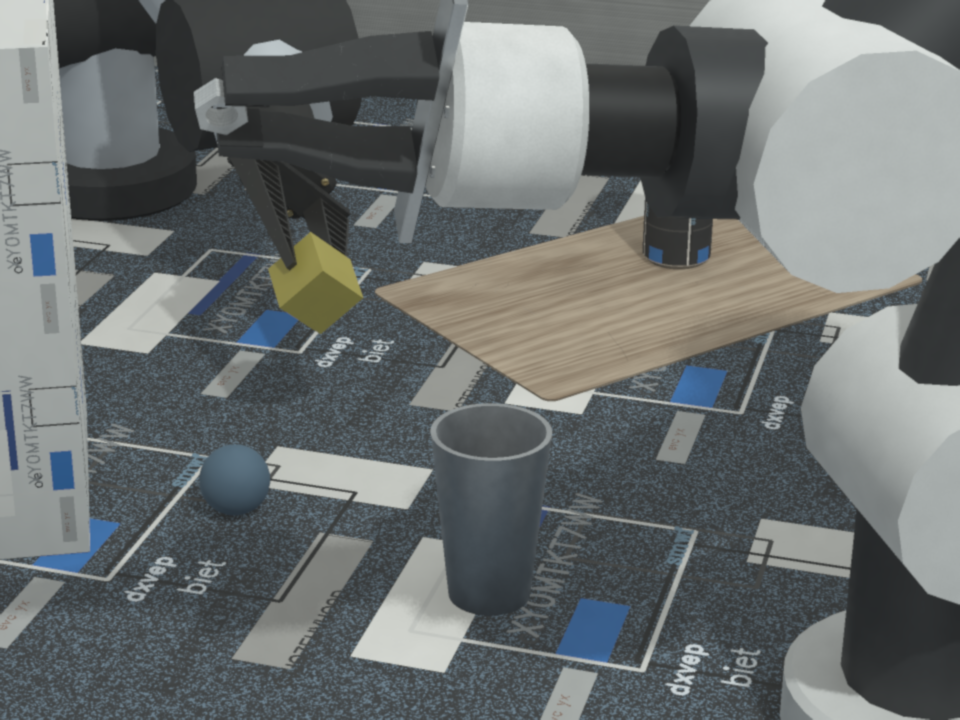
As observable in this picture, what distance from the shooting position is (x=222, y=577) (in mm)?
1201

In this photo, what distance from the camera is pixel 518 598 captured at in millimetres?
1169

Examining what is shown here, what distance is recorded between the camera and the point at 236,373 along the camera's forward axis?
1.438m

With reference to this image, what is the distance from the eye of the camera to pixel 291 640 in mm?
1144

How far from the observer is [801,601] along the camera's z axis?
3.885ft

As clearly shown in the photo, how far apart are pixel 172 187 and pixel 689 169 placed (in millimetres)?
913

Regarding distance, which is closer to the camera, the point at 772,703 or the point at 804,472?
the point at 772,703

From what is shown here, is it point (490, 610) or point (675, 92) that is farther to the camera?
point (490, 610)

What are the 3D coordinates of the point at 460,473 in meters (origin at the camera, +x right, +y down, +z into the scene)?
(-0.010, 0.061, 1.123)

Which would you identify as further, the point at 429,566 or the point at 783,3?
the point at 429,566

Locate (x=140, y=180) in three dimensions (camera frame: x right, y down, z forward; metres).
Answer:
(-0.272, -0.144, 1.675)

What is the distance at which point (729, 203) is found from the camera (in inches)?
34.15

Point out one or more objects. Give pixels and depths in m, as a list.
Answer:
- ball (234,479): 1.239 m
- cup (490,502): 1.127 m

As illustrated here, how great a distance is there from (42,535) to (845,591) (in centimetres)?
46.5

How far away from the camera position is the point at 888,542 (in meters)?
0.965

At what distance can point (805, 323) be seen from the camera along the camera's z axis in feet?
4.987

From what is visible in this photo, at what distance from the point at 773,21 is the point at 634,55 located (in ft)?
3.577

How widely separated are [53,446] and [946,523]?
0.515 m
